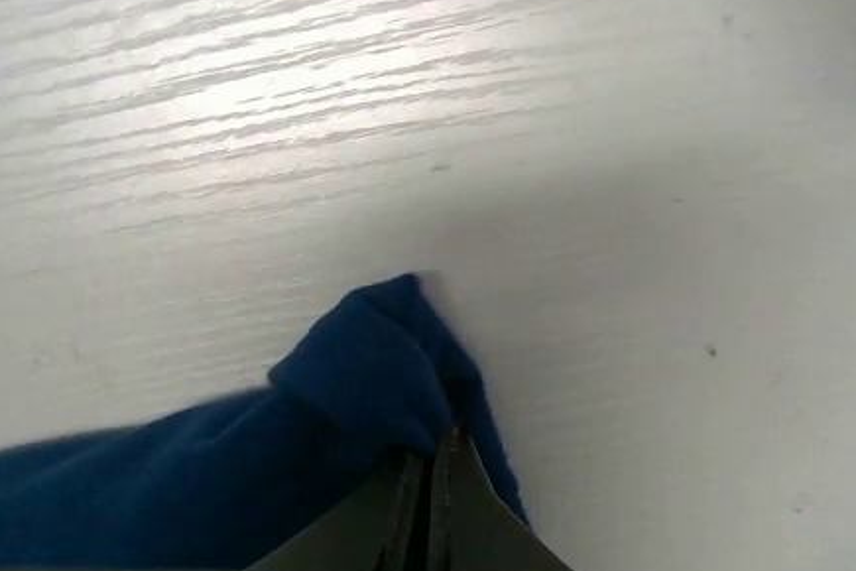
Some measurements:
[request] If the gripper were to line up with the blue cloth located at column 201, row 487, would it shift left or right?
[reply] left
